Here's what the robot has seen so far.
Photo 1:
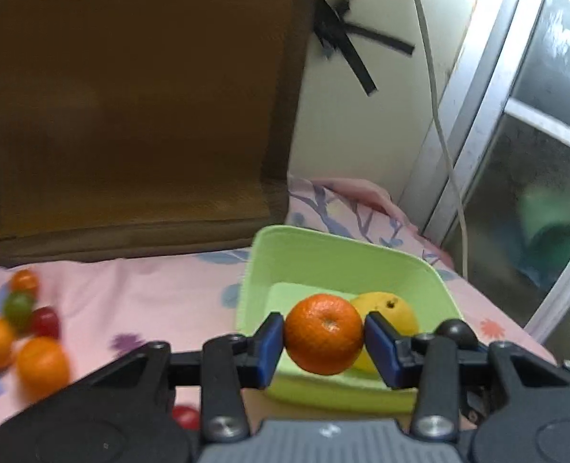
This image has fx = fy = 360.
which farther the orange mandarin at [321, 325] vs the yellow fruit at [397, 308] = The yellow fruit
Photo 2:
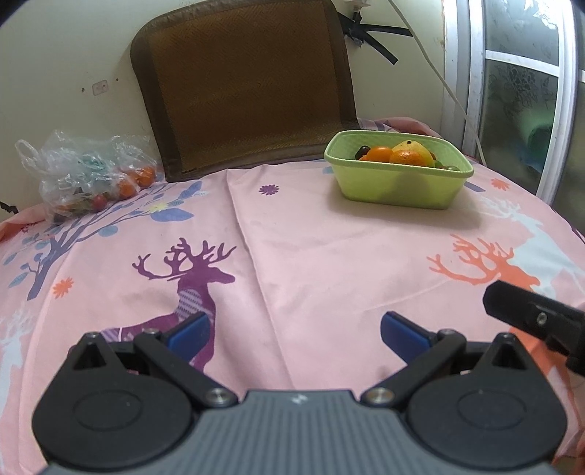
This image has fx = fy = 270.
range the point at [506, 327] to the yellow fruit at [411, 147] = 22.7 centimeters
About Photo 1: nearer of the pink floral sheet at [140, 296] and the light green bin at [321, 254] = The pink floral sheet
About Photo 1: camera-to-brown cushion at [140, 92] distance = 31.4 centimeters
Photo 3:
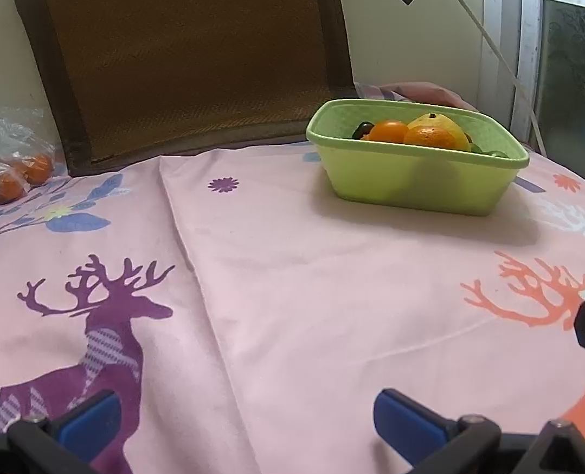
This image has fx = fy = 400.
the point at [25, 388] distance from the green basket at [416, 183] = 28.0 centimeters
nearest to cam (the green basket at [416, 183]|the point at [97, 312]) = The point at [97, 312]
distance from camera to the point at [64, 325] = 19.3 centimeters
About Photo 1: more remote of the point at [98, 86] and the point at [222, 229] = The point at [222, 229]
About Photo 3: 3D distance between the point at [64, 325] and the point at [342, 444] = 15.9 centimeters
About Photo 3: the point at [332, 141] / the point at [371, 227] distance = 6.6 centimeters
